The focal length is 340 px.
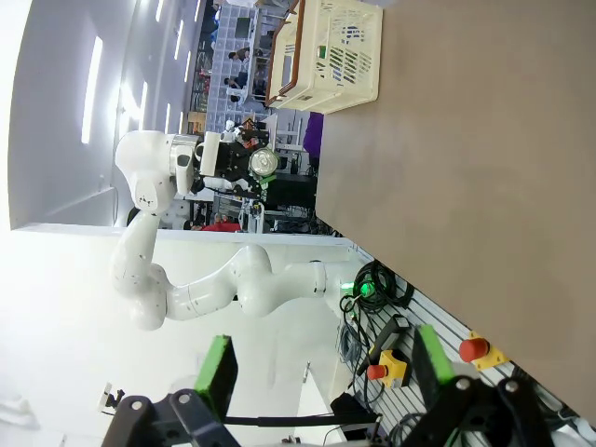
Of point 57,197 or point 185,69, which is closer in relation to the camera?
point 57,197

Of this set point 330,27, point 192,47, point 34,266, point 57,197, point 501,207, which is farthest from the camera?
point 192,47

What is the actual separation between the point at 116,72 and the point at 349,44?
347.9cm

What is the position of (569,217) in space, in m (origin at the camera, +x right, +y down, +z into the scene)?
(0.301, -0.013, 0.287)

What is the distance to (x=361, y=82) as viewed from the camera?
0.720 meters

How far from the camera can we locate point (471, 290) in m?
0.441

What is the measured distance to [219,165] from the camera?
2.021 feet

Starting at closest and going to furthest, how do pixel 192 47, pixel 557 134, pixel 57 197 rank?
1. pixel 557 134
2. pixel 57 197
3. pixel 192 47

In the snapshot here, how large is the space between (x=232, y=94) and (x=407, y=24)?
5482 millimetres

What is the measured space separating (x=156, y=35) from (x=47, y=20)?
3105 millimetres

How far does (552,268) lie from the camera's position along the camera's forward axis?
0.308 m

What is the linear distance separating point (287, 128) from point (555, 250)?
3.957m

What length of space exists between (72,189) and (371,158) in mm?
2687

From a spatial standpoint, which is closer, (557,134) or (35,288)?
(557,134)

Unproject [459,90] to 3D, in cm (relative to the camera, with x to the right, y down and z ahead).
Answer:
(26.0, -22.2, 46.8)

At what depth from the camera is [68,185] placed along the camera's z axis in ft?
7.686

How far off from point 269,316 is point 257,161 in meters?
1.527

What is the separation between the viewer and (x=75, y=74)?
2.139 meters

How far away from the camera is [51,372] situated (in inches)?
65.10

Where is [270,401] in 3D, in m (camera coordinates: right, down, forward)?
(-0.191, 1.227, 2.175)

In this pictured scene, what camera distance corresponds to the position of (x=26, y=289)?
5.107ft

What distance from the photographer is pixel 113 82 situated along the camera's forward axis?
3.060 m
